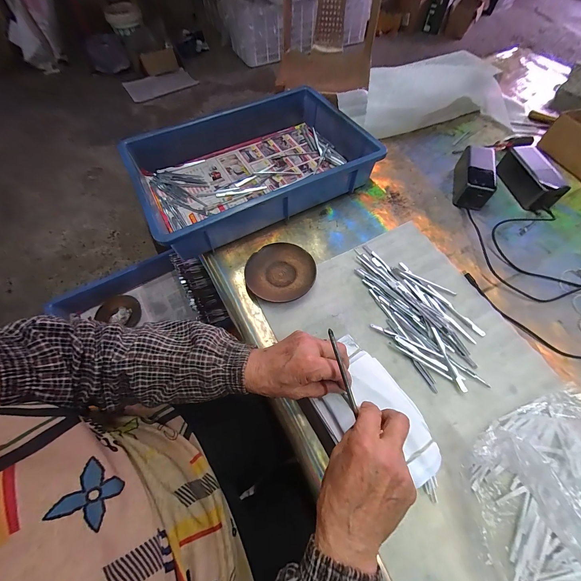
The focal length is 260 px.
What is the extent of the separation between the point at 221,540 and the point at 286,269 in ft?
1.15

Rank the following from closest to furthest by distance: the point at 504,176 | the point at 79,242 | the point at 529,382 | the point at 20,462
the point at 20,462 → the point at 529,382 → the point at 504,176 → the point at 79,242

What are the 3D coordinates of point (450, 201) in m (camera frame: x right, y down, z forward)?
(0.324, -0.182, 0.530)

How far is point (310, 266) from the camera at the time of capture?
17.23 inches

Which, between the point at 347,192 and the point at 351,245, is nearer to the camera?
the point at 351,245

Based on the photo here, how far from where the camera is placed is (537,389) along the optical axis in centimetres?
34.5

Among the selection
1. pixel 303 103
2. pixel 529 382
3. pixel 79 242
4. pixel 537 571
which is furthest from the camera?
pixel 79 242

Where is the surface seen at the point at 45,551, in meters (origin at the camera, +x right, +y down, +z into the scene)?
(-0.153, 0.163, 0.163)

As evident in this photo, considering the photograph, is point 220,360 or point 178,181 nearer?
point 220,360

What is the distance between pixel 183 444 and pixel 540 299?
0.57m

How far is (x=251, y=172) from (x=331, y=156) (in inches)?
7.18

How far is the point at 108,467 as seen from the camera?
0.21 m

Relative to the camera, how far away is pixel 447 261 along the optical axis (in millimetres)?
446

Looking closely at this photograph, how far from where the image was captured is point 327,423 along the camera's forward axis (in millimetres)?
301

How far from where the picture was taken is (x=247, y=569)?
28.3 cm

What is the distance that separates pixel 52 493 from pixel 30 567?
3.7cm

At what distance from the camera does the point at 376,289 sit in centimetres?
41.6

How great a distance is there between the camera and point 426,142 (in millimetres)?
627

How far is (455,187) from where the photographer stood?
0.54 metres

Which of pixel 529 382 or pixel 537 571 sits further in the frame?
pixel 529 382

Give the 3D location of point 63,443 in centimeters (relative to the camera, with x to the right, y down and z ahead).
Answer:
(-17.1, 11.5, 19.6)

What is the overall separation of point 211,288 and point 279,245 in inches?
12.05

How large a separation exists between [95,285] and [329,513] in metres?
0.78
